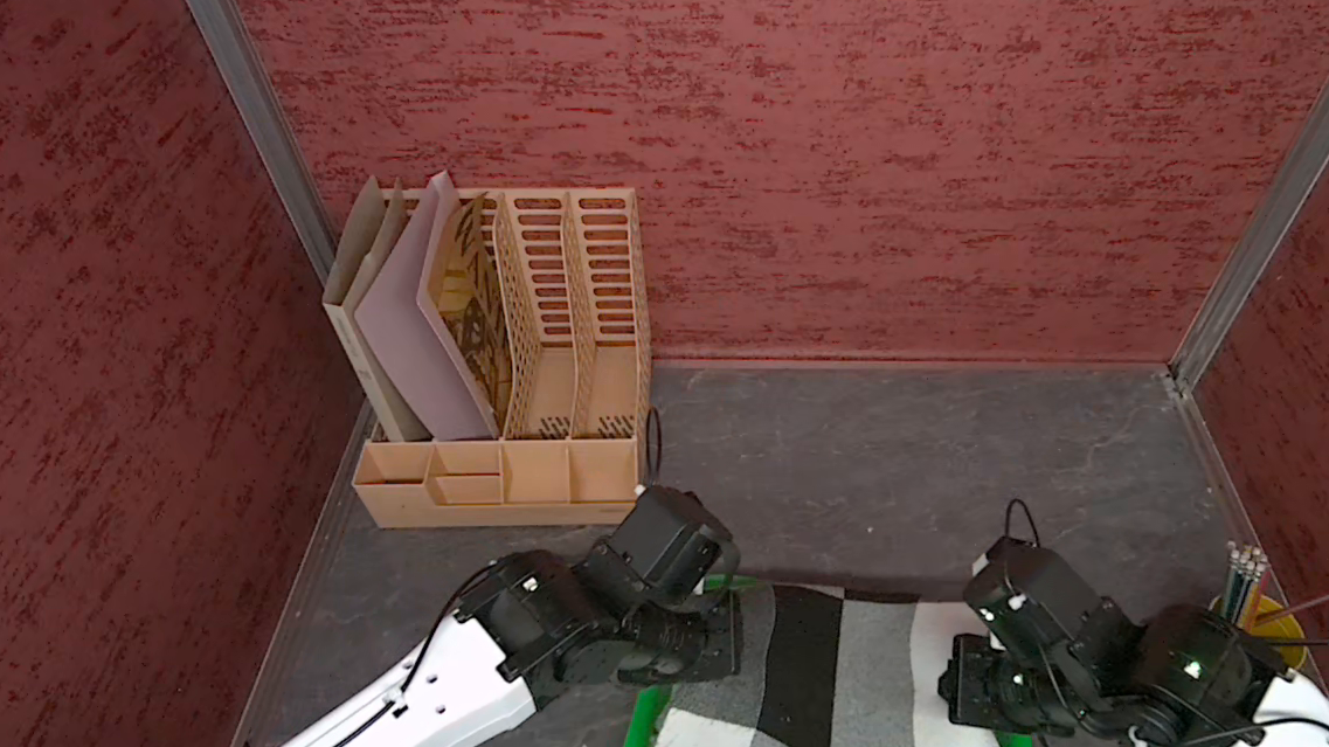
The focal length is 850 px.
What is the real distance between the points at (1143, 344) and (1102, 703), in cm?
87.4
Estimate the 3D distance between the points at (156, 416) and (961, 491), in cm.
89.8
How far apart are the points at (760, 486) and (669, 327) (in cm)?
28.7
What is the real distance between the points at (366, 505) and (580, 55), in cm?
57.3
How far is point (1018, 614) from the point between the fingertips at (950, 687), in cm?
21.6
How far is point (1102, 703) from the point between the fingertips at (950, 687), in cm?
23.6
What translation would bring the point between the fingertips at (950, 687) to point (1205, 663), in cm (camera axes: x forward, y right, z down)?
-25.2, 8.3, -8.7
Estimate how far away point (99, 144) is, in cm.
73.1
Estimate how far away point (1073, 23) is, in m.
0.887
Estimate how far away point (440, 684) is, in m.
0.459
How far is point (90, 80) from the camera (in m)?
0.718
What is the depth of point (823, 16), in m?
0.877
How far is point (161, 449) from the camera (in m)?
0.808
